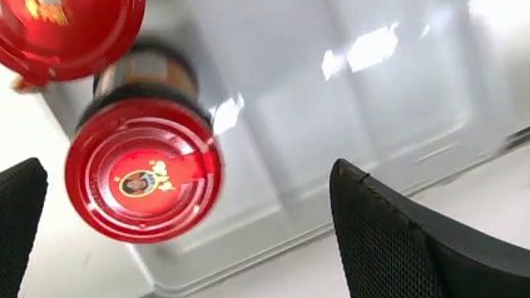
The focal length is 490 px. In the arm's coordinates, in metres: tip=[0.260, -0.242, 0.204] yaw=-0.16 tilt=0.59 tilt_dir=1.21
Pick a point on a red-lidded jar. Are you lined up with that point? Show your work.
Red-lidded jar: at (144, 168)
Spot straight below the gripper: (174, 119)
Error right in the picture ≈ -0.012 m
Error up in the picture ≈ -0.020 m
Picture right, in the arm's axes = (cos(yaw), sin(yaw)) = (cos(-0.16), sin(-0.16)) = (0.987, -0.159)
Picture up, in the arm's axes = (-sin(yaw), cos(yaw)) = (0.159, 0.987)
Move = error right × picture right + error up × picture up = -0.012 × (0.987, -0.159) + (-0.020) × (0.159, 0.987) = (-0.015, -0.018) m
Goal = tip + move = (0.260, -0.242) + (-0.015, -0.018) = (0.245, -0.260) m
Length of the move = √((-0.015)² + (-0.018)²) = 0.023 m
Lined up (within 0.02 m)? 0.023 ≥ 0.02, so no
